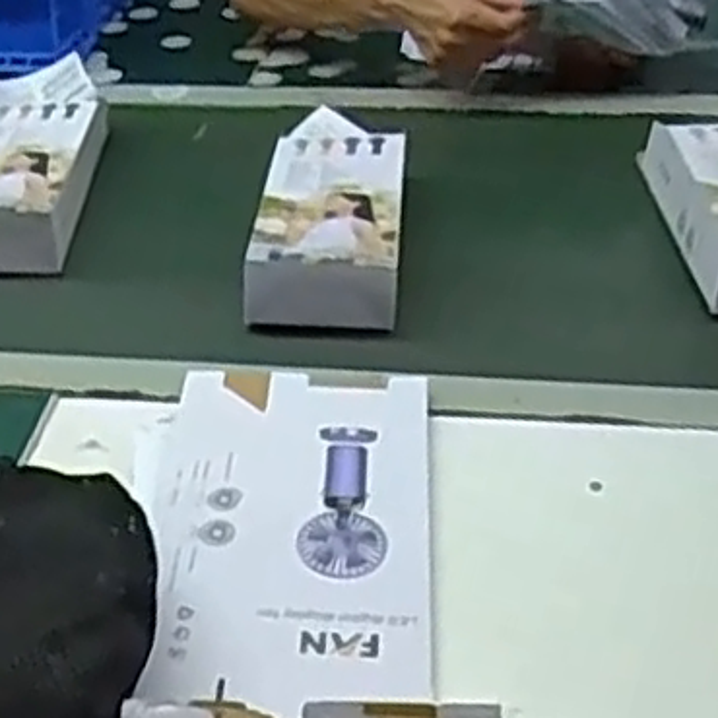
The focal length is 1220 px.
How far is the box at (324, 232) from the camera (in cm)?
85.7
